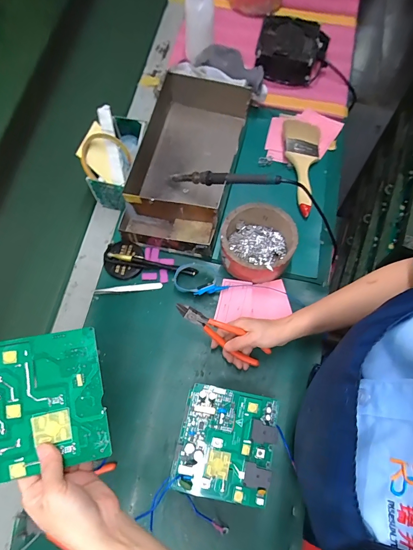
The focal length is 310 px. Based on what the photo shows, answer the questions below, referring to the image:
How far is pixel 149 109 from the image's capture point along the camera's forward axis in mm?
723

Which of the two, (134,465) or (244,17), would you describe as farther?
(244,17)

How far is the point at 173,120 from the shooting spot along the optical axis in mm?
678

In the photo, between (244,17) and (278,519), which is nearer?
(278,519)

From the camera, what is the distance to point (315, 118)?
0.70 m

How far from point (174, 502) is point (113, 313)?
305 mm

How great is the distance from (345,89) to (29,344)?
0.78m

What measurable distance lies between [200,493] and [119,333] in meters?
0.28

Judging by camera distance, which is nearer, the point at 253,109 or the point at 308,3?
the point at 253,109

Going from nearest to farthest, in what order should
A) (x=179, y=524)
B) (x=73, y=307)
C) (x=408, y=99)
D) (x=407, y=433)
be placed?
(x=407, y=433)
(x=179, y=524)
(x=73, y=307)
(x=408, y=99)

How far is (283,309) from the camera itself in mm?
506

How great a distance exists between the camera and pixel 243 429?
35.8cm

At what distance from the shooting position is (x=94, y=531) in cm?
21.2

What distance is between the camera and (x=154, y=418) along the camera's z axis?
433 millimetres

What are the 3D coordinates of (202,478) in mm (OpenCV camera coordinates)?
(-5, 250, 327)

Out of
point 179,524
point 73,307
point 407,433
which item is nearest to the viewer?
point 407,433

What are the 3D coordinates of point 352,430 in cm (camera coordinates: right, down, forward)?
(10.5, 11.4, 19.7)

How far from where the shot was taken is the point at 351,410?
0.20m

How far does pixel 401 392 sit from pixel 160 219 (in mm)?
467

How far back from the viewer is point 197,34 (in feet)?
2.46

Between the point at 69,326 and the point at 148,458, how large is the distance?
0.25 metres

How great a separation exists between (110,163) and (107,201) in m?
0.06

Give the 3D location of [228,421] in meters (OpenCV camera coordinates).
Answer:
(0.028, 0.193, 0.362)
